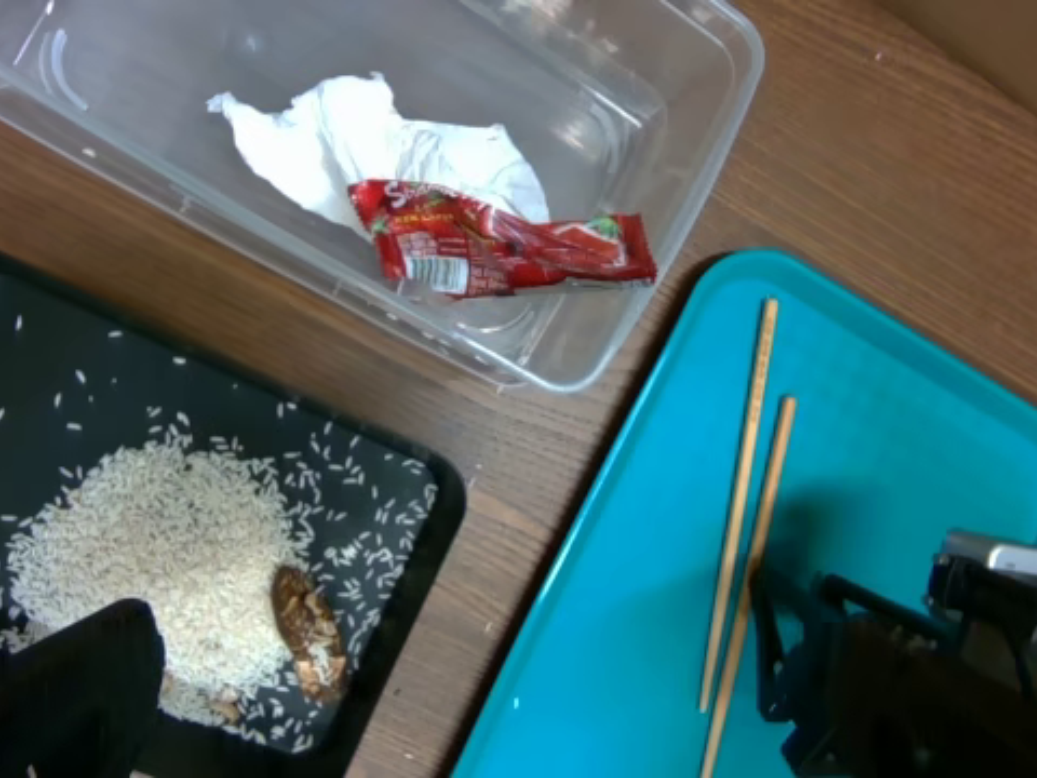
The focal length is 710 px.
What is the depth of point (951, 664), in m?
0.075
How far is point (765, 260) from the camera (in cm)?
40.1
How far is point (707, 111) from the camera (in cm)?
32.0
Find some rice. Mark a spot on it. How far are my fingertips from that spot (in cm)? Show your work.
Where the fingertips would meet: pixel (492, 639), depth ≈ 9.5 cm
Rice: pixel (167, 532), depth ≈ 34.7 cm
Forward = object depth - fingertip depth = 34.7 - 9.5 = 25.2 cm
Right of the fingertips ≈ -16.4 cm
Down from the fingertips ≈ 3.6 cm
Straight-line distance = √(forward² + right² + down²) = √(25.2² + (-16.4)² + 3.6²) = 30.3 cm
